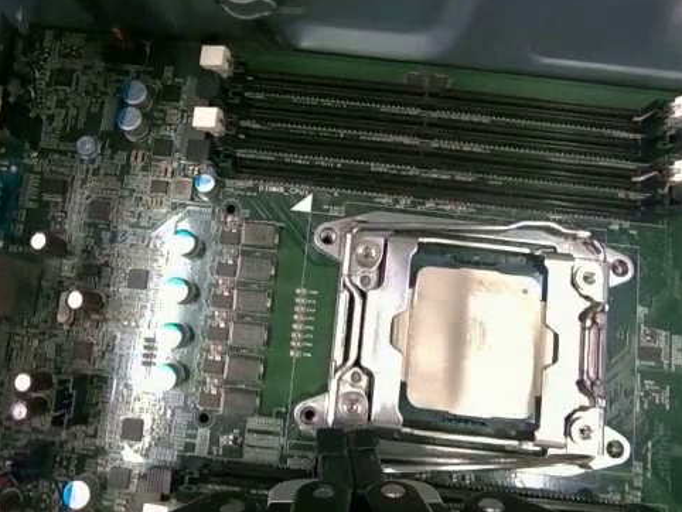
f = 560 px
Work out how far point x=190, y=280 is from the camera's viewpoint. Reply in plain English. Measured from the camera, point x=190, y=280 is 17.5 cm away.
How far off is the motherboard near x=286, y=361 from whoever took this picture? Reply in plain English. Measured from the camera, the motherboard near x=286, y=361 is 17.5 cm away.
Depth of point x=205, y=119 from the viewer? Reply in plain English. Point x=205, y=119 appears at a camera distance of 16.3 cm.
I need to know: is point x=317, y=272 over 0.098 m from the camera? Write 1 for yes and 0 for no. 1
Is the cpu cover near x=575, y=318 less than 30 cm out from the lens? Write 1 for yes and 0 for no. 1
